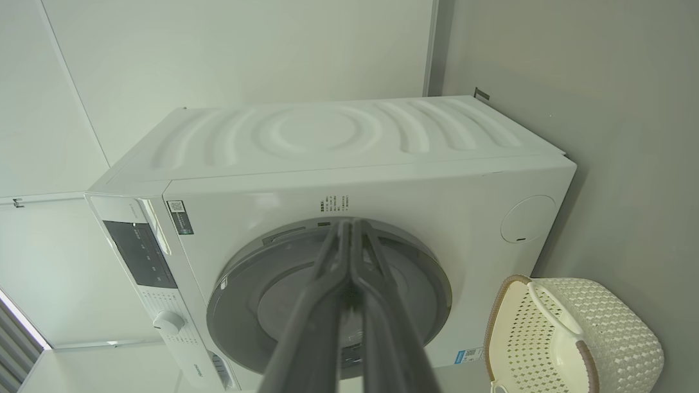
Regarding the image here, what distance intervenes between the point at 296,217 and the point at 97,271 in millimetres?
1154

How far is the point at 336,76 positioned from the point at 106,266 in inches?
43.03

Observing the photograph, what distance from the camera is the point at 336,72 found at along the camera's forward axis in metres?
0.99

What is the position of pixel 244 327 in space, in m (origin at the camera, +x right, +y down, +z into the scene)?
(-0.181, 0.227, 0.556)

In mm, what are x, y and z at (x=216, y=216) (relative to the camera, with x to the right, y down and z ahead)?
(-195, 30, 471)

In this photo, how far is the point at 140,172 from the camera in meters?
0.49

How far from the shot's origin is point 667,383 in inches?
15.25

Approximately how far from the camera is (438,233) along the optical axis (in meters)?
0.52

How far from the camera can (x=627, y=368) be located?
376 millimetres

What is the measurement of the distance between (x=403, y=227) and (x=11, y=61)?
3.642 feet

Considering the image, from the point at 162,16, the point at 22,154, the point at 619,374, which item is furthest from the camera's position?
the point at 22,154

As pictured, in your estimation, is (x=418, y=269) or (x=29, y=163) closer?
(x=418, y=269)

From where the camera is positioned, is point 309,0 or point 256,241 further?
point 309,0

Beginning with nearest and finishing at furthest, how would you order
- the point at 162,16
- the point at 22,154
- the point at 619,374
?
the point at 619,374, the point at 162,16, the point at 22,154

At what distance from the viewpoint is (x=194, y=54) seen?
35.46 inches

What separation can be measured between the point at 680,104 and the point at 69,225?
5.032ft

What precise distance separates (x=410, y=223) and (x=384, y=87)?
64.4 cm

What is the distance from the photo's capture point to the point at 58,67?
839mm

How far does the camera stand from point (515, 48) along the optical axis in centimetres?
59.4

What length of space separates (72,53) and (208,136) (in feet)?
2.06

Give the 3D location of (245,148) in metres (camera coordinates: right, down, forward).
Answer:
(-0.177, -0.081, 0.544)

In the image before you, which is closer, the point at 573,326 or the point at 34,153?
the point at 573,326

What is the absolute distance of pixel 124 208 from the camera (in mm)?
454
